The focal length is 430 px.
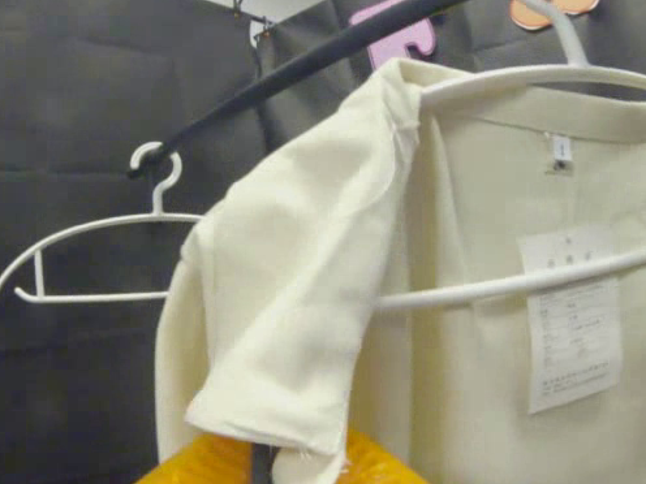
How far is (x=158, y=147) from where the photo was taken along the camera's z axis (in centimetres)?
44.4

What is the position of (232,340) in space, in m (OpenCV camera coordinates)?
(-0.028, 0.037, 0.130)

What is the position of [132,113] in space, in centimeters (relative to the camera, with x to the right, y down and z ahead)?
(-48.5, -36.7, 93.4)

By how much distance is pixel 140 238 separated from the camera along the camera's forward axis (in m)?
0.879

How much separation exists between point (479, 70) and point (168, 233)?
851 millimetres

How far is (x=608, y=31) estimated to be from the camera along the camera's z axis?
62.6 cm

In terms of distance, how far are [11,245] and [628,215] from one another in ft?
3.034

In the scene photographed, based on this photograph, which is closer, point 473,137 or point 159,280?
point 473,137

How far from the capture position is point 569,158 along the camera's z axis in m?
0.167

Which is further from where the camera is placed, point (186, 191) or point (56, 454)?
point (186, 191)

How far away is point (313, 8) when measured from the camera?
3.895 feet

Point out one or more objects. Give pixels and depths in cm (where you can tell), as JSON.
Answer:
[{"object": "white hanger", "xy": [576, 76]}, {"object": "cream shirt", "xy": [485, 297], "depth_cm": 16.2}, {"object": "black rail", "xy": [433, 4], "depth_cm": 21.0}]

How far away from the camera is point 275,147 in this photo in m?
1.178

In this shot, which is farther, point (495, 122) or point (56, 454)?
point (56, 454)

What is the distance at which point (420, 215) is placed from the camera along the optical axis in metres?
0.174

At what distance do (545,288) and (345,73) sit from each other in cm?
107.8

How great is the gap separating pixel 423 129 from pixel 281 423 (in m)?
0.137

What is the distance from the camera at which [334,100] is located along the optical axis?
3.593 feet
